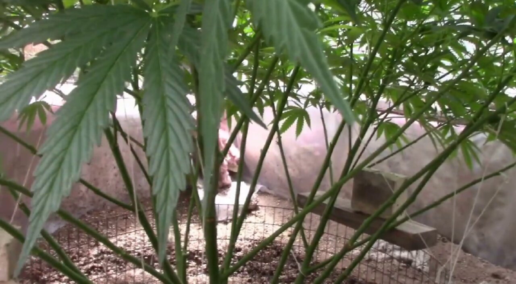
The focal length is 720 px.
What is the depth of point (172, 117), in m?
0.65
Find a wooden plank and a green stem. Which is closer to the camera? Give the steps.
Wooden plank: at (393, 236), depth: about 187.4 cm
Green stem: at (355, 169), depth: about 99.5 cm
Depths: 99.5 < 187.4
Answer: green stem
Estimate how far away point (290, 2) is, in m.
0.60
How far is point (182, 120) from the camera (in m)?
0.65
